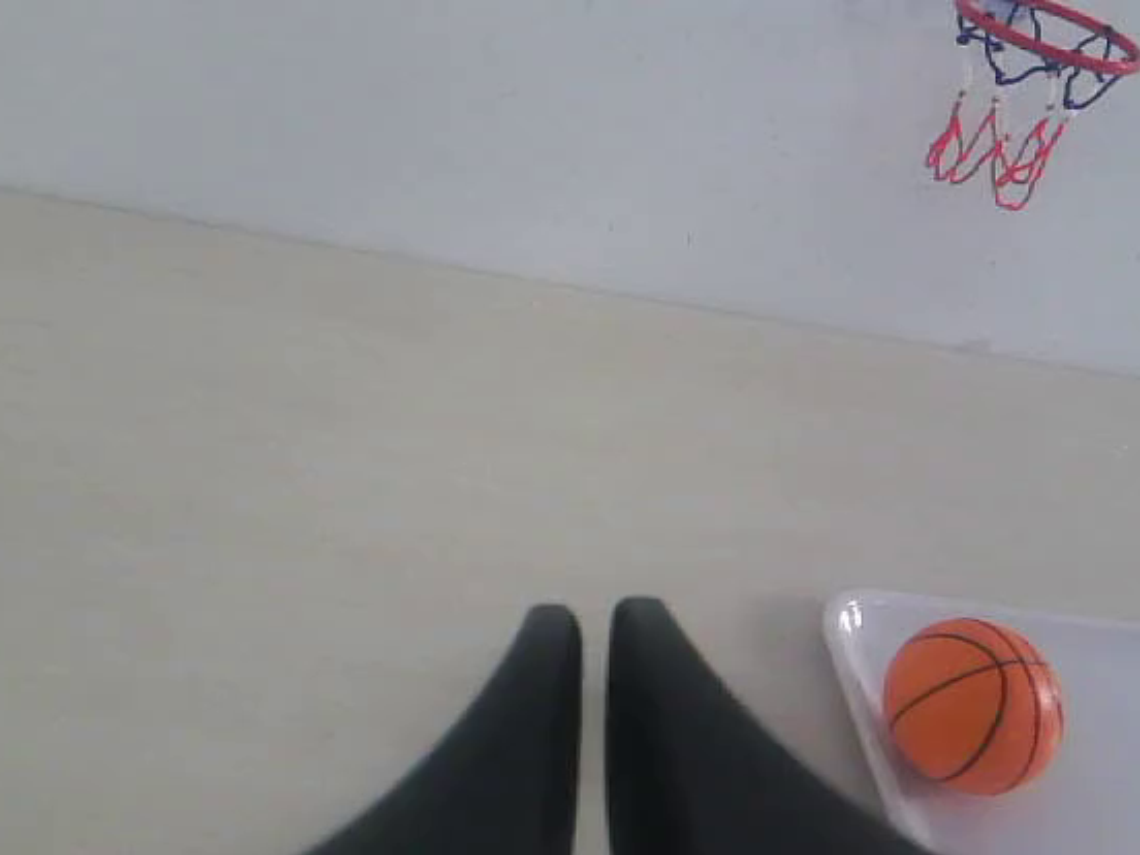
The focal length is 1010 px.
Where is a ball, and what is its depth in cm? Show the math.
Position in the image: (971, 705)
Opposite edges: (972, 620), (972, 794)
Size in pixels = 794 − 620 = 174 px
Real size ≈ 5.9 cm
Distance from the camera = focal length × real size ÷ size in pixels = 1010 × 5.9 ÷ 174 = 34.2 cm
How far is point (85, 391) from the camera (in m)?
0.48
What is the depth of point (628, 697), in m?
0.09
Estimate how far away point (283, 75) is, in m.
0.62
